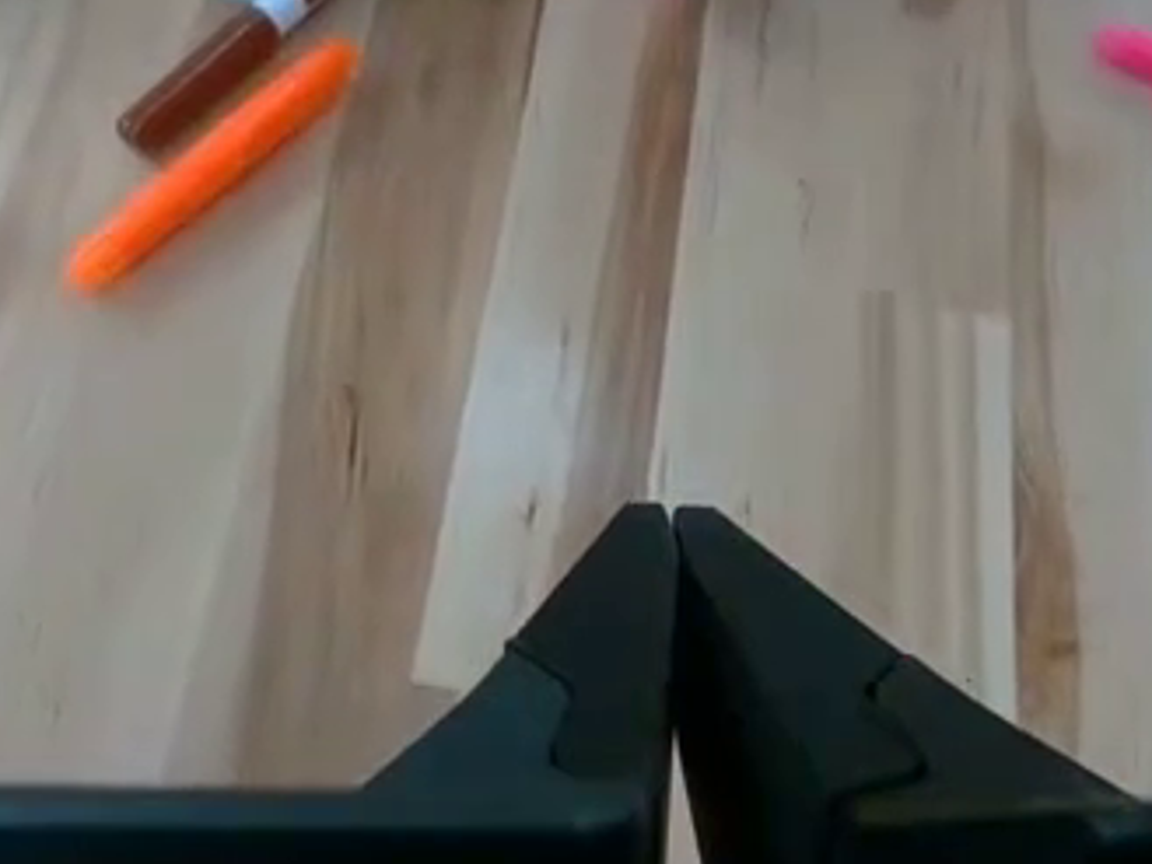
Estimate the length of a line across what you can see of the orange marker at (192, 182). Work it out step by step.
True size ≈ 9.1 cm
Endpoints: (68, 285), (355, 49)
Size in pixels = √((355 − 68)² + (285 − 49)²) = 372 px
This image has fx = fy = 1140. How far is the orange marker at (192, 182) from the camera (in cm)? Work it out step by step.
Distance = focal length × true size ÷ size in pixels = 1140 × 9.1 ÷ 372 = 27.9 cm
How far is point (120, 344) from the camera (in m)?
0.255
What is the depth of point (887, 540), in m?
0.261
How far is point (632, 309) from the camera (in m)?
0.276
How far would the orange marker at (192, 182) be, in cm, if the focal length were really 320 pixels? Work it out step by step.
Distance = focal length × true size ÷ size in pixels = 320 × 9.1 ÷ 372 = 7.8 cm
